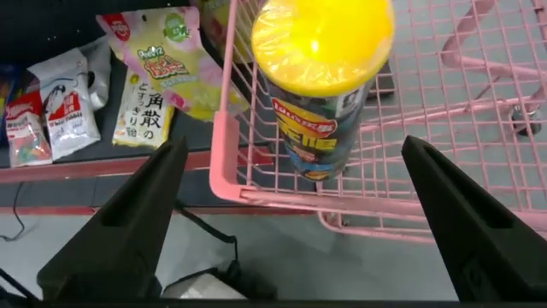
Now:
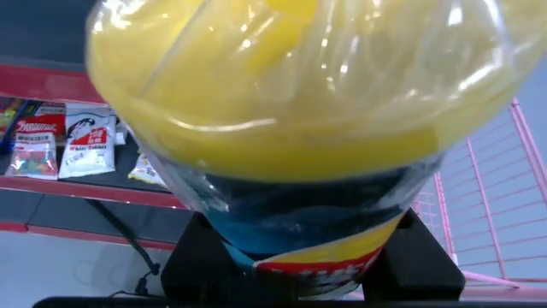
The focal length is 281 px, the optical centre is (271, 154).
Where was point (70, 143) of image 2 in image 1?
[48, 119]
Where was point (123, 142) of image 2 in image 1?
[101, 104]
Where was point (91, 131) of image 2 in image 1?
[64, 99]
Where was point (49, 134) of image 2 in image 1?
[28, 114]
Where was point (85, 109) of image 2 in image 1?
[56, 76]
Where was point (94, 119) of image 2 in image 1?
[64, 84]
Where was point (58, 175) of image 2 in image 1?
[52, 158]
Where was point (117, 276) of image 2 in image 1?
[175, 247]
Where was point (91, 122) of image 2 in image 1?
[62, 89]
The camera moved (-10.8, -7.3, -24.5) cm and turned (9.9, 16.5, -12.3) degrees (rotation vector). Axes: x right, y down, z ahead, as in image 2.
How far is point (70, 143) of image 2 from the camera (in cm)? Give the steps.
Same point in image 1: (48, 119)
Lens distortion: small
With the camera's turn undone = (48, 119) rotated by (-9.9, -16.5, 12.3) degrees = (-105, 92)
Disparity in x = -105 − 70 = -175 px
Pixels from centre = -105 − 271 = -376 px
Depth = (focal length × move right − pixels from centre × move ahead) / disparity = (281 × (-10.8) − (-376) × (-24.5)) / (-175) = (-3034.8 − 9212) / (-175) = -12246.8 / (-175) = 70.0 cm
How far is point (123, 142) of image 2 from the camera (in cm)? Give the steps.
Same point in image 1: (101, 104)
Lens distortion: small
With the camera's turn undone = (101, 104) rotated by (-9.9, -16.5, 12.3) degrees = (-14, 94)
Disparity in x = -14 − 123 = -137 px
Pixels from centre = -14 − 271 = -285 px
Depth = (focal length × move right − pixels from centre × move ahead) / disparity = (281 × (-10.8) − (-285) × (-24.5)) / (-137) = (-3034.8 − 6982.5) / (-137) = -10017.3 / (-137) = 73.1 cm
